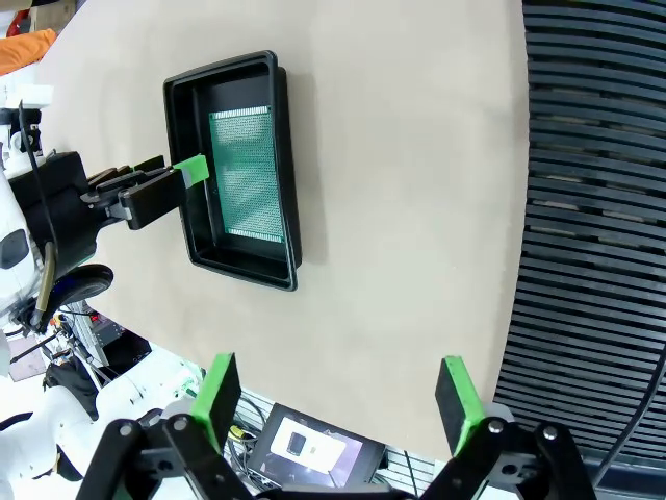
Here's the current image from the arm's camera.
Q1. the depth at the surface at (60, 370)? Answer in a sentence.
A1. In this image, the depth of the surface at (60, 370) is roughly 152.2cm.

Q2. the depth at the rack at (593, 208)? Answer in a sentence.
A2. In this image, the depth of the rack at (593, 208) is roughly 17.1cm.

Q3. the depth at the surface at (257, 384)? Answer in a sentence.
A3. In this image, the depth of the surface at (257, 384) is roughly 45.5cm.

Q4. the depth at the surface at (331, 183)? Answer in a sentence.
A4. In this image, the depth of the surface at (331, 183) is roughly 28.2cm.

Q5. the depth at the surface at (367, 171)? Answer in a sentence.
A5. In this image, the depth of the surface at (367, 171) is roughly 26.1cm.

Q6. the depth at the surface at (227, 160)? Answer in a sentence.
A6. In this image, the depth of the surface at (227, 160) is roughly 33.1cm.

